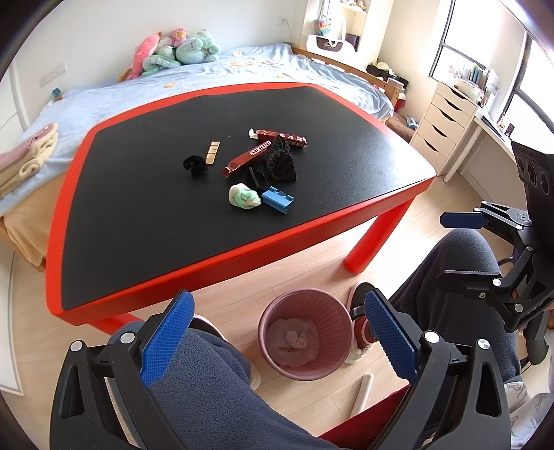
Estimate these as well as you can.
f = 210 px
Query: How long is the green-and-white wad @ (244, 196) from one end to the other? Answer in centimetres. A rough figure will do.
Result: 4 cm.
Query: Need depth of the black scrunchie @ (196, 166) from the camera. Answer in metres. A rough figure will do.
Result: 0.25 m.
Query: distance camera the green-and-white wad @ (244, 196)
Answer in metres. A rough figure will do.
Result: 0.23 m.
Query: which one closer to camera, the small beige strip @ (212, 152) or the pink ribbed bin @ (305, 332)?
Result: The small beige strip.
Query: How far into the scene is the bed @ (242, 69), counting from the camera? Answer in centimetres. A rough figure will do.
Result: 85 cm.
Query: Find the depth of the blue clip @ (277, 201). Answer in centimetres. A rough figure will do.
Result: 23 cm.
